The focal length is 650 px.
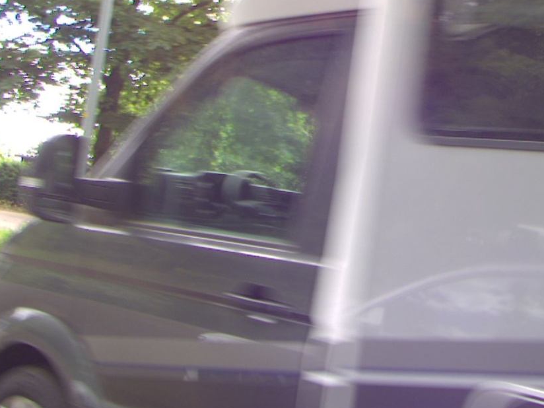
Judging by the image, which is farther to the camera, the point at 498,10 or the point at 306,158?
the point at 306,158

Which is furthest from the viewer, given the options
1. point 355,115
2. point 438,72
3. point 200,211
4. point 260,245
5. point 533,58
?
point 200,211

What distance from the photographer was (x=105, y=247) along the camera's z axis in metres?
2.66

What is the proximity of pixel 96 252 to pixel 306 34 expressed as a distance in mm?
1169

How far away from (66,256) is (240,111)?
3.07 ft

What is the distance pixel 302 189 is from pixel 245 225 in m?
0.41

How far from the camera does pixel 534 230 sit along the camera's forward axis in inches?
55.0

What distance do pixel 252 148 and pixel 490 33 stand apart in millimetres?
954

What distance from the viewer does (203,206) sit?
2.81 m

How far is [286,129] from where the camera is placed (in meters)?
2.17

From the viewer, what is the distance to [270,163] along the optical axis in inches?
87.2

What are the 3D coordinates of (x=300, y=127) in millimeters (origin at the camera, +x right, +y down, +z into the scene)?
(97, -245, 2207)

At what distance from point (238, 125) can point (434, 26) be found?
833mm

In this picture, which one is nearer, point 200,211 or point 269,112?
point 269,112

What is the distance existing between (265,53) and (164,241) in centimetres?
75

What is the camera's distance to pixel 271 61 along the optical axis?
2341mm

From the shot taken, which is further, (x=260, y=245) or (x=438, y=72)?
(x=260, y=245)

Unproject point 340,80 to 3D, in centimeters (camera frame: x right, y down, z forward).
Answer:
(22, -38, 208)

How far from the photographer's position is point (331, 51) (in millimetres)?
2093

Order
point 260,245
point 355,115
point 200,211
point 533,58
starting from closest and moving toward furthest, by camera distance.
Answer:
point 533,58 < point 355,115 < point 260,245 < point 200,211

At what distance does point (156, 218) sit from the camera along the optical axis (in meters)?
2.77

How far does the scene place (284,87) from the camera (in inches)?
101

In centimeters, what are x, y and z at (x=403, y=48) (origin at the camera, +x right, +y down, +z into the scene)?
(35, -40, 173)
